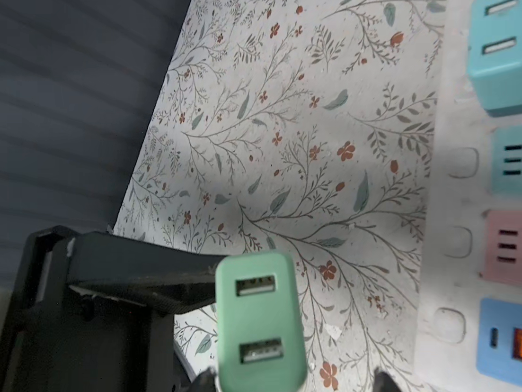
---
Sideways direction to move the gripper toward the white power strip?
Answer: right
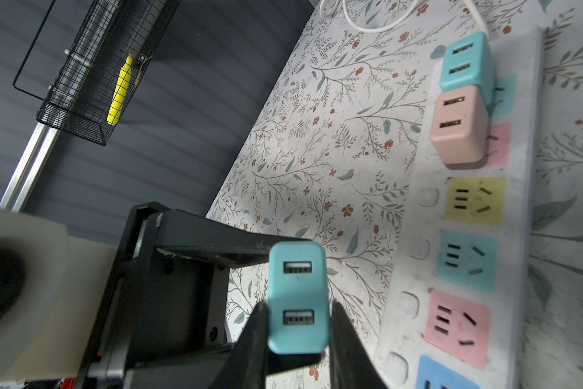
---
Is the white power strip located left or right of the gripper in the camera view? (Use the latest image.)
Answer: right
